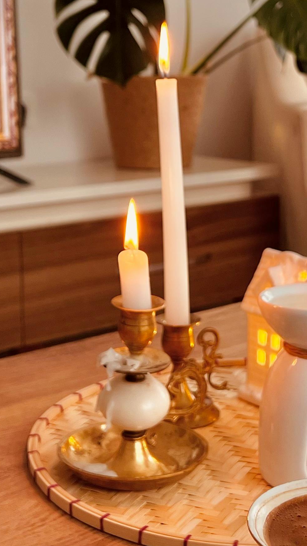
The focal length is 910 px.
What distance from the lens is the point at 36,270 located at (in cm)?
200

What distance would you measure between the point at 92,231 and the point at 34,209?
0.16 m

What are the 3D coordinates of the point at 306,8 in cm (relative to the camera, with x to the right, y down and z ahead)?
(40, -68, 228)

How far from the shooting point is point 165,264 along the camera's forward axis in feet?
2.36

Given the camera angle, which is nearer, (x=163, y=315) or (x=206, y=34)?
(x=163, y=315)

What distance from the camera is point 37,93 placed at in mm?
2471

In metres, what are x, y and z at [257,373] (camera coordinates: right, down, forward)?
(0.09, 0.09, 0.82)

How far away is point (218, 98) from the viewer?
113 inches

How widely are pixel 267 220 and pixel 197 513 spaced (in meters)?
1.87

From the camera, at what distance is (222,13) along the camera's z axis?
9.29 feet

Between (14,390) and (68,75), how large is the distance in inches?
69.7

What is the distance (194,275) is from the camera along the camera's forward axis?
229cm

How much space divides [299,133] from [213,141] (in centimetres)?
56

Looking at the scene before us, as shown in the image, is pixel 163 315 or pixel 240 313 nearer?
pixel 163 315

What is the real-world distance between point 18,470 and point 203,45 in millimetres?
2308

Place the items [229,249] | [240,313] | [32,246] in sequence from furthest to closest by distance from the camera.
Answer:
[229,249], [32,246], [240,313]

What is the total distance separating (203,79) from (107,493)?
1798mm

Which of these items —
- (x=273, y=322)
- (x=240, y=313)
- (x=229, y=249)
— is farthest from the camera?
(x=229, y=249)

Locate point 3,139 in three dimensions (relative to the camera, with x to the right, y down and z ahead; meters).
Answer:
(-0.34, -0.31, 2.08)

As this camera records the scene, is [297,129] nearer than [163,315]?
No

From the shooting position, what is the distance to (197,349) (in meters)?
0.97

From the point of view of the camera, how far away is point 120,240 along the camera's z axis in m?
2.12

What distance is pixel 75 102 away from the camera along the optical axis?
255 centimetres
